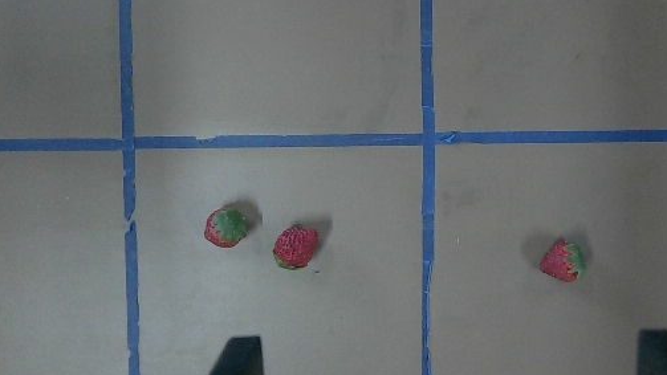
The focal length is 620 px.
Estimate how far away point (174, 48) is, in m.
0.496
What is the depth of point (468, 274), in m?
0.515
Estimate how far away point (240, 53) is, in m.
0.498
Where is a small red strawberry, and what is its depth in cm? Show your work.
Location: (296, 244)
Edges: (290, 268), (300, 227)
Size in the image = sqrt((300 - 290)^2 + (268 - 227)^2) = 42 px
Physical size: about 3.3 cm
Distance from the camera = focal length * physical size / size in the image = 620 * 3.3 / 42 = 48.7 cm
